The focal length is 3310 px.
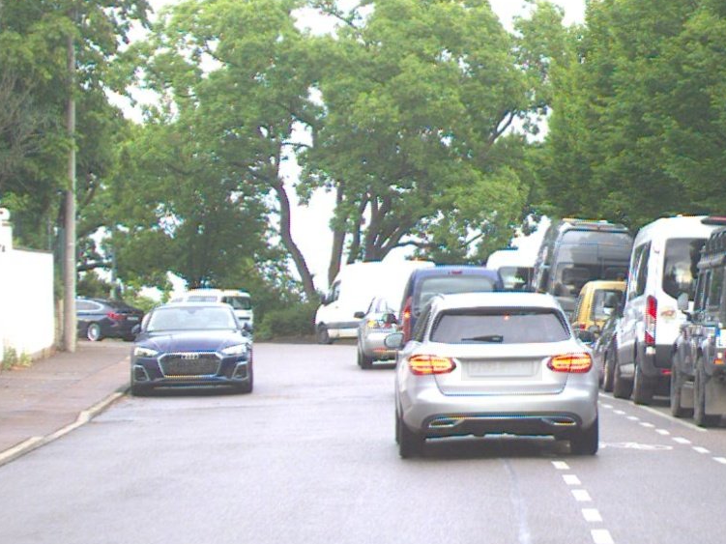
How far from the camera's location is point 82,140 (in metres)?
75.9

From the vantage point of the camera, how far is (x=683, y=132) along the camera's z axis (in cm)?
4679

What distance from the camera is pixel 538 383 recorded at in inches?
1111

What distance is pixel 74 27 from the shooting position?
75710 mm

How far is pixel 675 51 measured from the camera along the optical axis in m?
46.0

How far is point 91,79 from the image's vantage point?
76605 mm

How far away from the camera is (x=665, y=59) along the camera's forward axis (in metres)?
47.7

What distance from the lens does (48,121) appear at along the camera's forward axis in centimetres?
7739

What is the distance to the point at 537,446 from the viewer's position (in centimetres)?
2984
